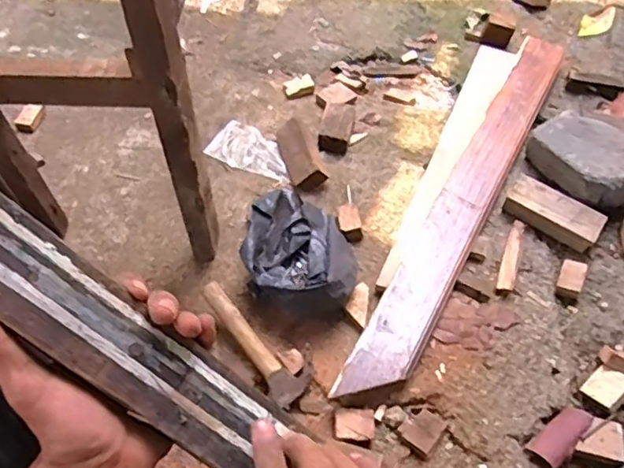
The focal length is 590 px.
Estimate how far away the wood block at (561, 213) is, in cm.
99.9
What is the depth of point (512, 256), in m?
0.960
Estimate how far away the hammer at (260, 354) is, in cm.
87.6
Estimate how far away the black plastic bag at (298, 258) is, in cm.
93.9
